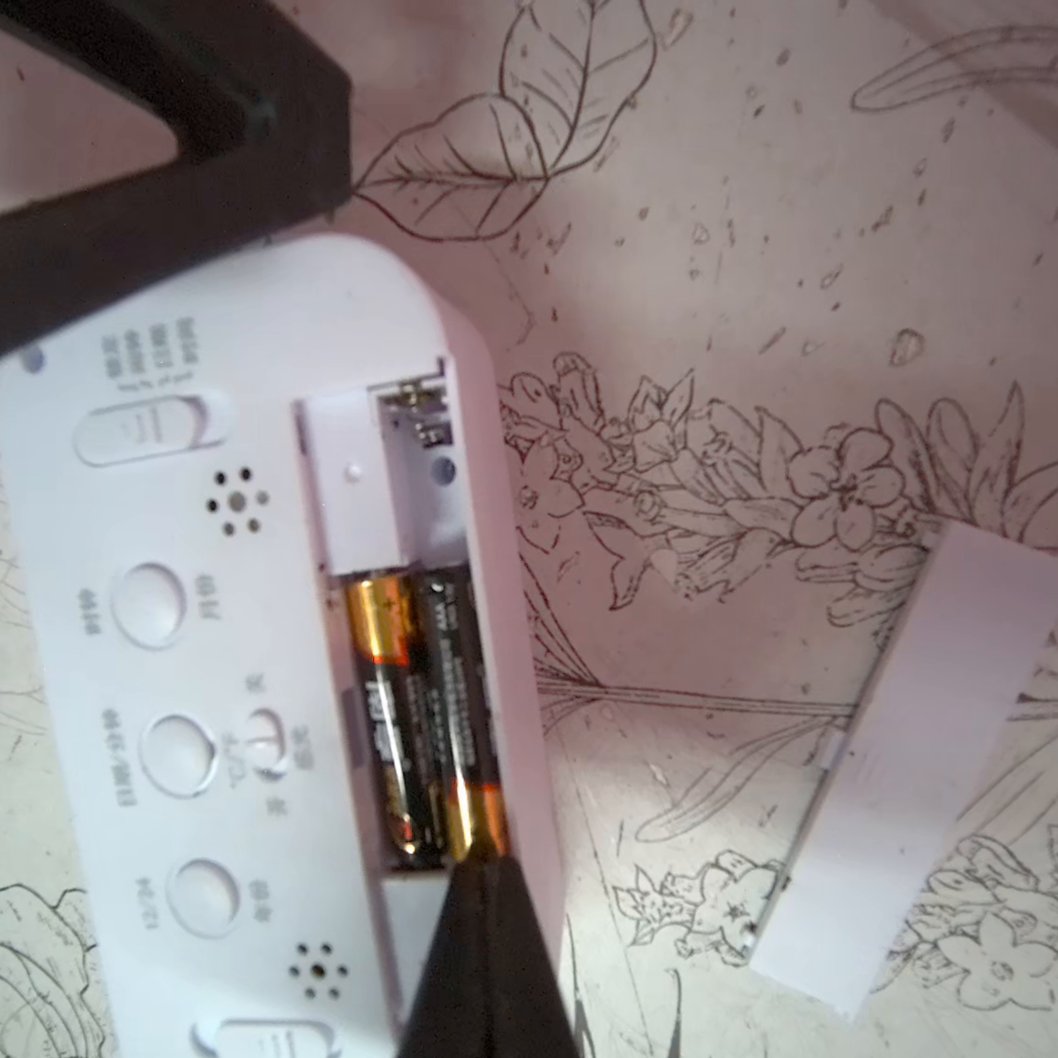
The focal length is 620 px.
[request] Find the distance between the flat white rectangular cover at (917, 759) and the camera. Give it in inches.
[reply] ~4.8 inches
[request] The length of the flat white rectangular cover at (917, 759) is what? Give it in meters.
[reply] ~0.095 meters
